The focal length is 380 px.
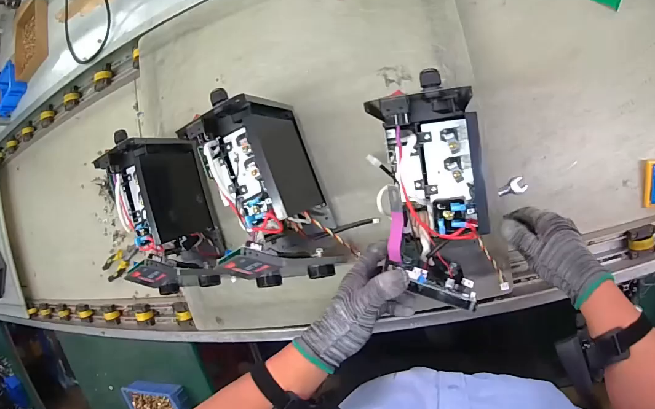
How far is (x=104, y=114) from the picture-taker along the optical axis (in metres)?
0.786

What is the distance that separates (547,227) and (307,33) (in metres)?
0.449

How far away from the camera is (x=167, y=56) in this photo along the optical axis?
2.101ft

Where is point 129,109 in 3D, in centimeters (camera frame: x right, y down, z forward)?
(-47.3, -20.9, 77.9)

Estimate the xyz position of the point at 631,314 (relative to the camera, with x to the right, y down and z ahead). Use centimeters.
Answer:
(30.3, 12.1, 28.2)

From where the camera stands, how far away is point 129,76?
2.474 ft

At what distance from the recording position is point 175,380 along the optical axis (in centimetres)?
74.7

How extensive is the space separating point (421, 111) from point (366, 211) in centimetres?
20.6

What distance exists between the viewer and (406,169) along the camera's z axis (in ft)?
1.306

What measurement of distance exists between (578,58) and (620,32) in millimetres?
108

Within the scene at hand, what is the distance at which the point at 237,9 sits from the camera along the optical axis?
22.84 inches

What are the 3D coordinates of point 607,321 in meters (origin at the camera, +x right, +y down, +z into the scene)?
(0.279, 0.128, 0.295)

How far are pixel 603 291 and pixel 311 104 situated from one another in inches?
18.66

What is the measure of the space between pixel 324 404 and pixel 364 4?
561 mm

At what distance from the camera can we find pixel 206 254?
65.3 cm

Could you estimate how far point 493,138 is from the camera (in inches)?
22.04

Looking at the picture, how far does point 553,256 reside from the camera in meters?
0.356
